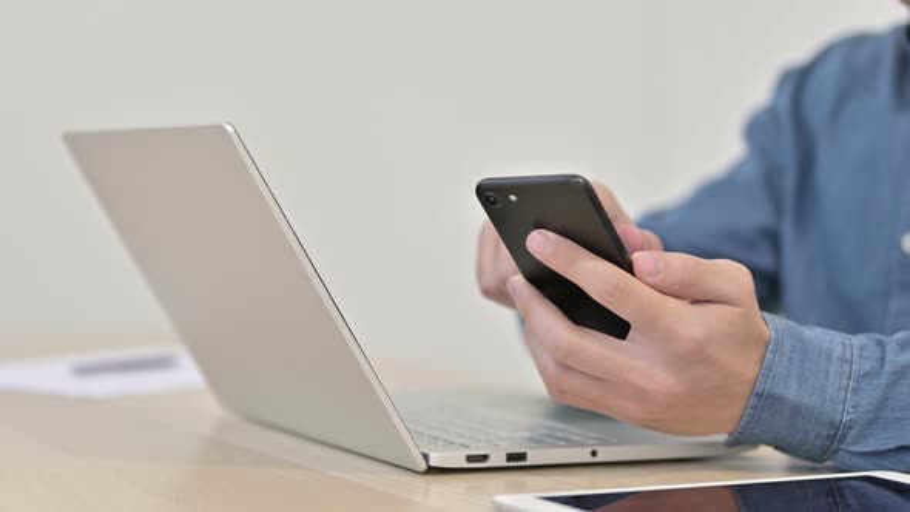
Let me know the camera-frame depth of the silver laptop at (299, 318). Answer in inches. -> 43.9 inches
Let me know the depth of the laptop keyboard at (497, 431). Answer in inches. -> 46.8 inches
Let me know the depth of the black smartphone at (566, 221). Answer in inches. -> 41.4 inches
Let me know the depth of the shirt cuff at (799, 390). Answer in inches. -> 44.0 inches
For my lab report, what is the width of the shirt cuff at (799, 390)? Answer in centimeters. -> 6.7 centimeters
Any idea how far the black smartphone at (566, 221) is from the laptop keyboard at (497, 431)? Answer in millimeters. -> 183 millimeters
